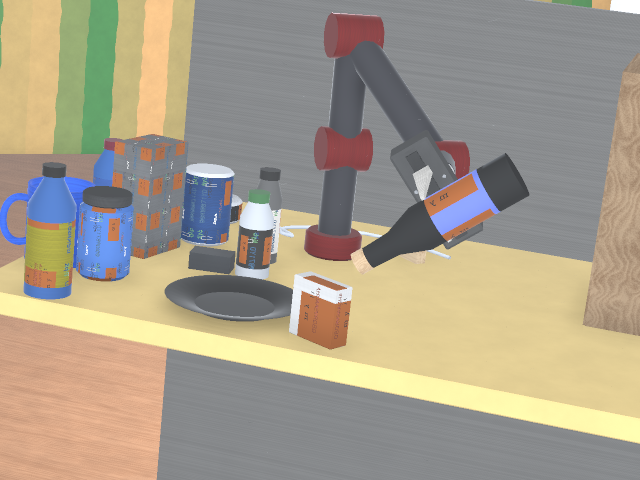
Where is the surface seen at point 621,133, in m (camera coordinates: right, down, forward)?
(0.393, -0.139, 1.913)

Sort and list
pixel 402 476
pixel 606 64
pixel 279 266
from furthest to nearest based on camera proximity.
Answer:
pixel 402 476
pixel 606 64
pixel 279 266

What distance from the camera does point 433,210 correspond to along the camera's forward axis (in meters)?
1.795

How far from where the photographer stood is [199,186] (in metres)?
2.142

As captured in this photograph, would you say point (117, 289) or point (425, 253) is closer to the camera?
point (117, 289)

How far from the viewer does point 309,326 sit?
1806mm

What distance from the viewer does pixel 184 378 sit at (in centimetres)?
270.5

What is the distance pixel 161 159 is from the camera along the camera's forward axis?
2.056m

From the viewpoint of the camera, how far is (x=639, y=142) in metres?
1.909

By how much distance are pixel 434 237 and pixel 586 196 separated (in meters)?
0.689

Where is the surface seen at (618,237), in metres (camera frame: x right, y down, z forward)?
(0.396, -0.003, 1.945)

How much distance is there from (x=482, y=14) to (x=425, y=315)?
657mm

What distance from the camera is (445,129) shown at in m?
2.460

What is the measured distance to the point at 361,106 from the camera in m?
2.131

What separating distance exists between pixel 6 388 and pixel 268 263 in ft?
4.352

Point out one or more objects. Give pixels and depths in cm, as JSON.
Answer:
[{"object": "can", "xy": [207, 204], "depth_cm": 214.8}, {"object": "plate", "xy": [231, 297], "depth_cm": 193.2}]

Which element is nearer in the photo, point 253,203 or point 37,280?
point 37,280

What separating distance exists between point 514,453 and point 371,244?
854mm
